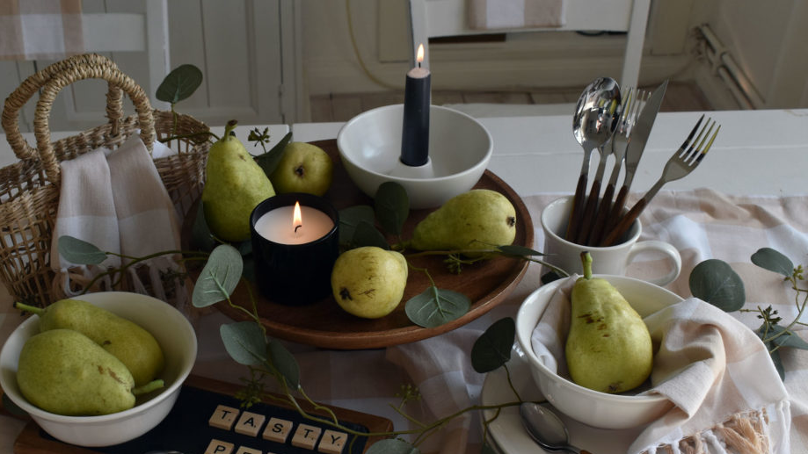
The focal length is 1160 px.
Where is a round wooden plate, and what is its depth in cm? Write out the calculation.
Position in the image: (397, 323)
Edges: (228, 314), (530, 245)
Span in pixels = √((530 - 228)² + (314 - 245)²) = 310 px
Real span ≈ 30.7 cm
Depth = focal length × real span / span in pixels = 1160 × 30.7 / 310 = 114.9 cm
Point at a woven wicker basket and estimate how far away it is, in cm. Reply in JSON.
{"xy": [38, 171], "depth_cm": 125.1}
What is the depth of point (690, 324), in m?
1.05
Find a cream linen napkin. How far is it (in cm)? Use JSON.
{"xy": [701, 396], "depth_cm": 100.6}
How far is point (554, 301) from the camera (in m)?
1.10
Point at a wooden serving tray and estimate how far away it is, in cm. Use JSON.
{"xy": [197, 443], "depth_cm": 109.9}
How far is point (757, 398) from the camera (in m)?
1.03
